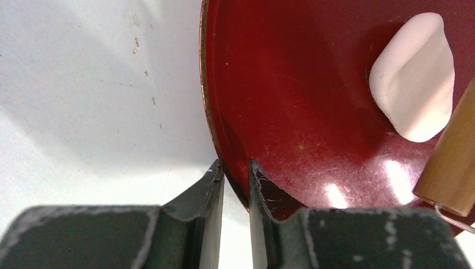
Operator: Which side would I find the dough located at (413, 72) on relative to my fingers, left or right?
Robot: Right.
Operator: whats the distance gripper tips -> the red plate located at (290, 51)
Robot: Roughly 7.6 cm.
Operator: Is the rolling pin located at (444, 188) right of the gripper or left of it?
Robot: Right.
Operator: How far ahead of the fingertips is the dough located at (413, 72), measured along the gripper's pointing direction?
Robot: Roughly 5.2 cm.
